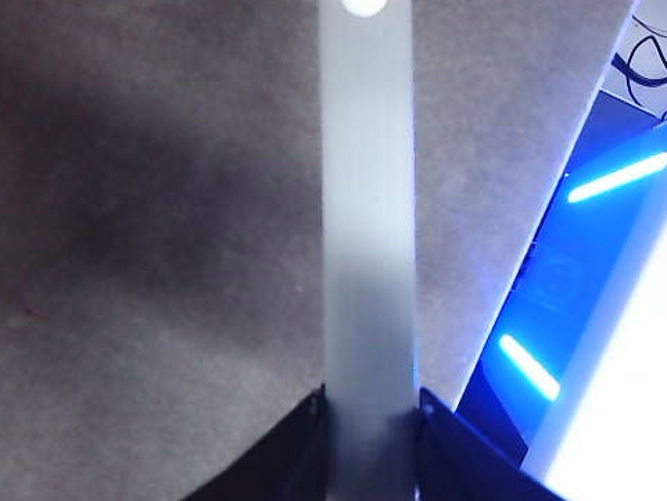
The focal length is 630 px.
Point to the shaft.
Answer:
[368, 226]

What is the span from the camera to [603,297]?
23.7 cm

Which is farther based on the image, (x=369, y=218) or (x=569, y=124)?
(x=569, y=124)

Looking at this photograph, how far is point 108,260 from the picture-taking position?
0.22 meters

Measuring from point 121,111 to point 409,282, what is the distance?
0.466 feet

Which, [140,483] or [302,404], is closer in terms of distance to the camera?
[302,404]

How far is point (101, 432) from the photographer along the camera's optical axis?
21.9 centimetres

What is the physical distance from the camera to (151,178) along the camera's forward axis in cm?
21.7

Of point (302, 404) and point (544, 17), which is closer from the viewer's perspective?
point (302, 404)

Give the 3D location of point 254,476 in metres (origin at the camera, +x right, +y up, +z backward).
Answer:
(-0.012, -0.033, -0.092)

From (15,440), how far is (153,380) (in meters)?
0.05

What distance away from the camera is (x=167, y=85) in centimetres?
21.6

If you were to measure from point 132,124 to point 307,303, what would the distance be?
83mm

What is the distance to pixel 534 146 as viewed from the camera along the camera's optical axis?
21.6cm

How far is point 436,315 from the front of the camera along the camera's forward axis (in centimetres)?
21.8

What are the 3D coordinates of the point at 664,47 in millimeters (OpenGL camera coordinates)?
(518, 317, -978)

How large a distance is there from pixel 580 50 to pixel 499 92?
0.03 metres

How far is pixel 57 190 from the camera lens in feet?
0.71
